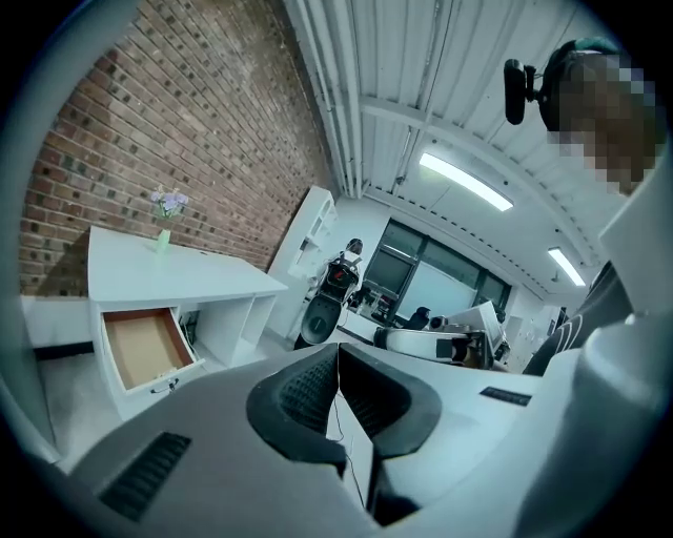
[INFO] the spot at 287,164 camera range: 1.51 meters.
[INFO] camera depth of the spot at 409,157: 2.02 meters.
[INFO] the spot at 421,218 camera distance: 3.20 meters.
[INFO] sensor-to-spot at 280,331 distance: 1.97 meters.
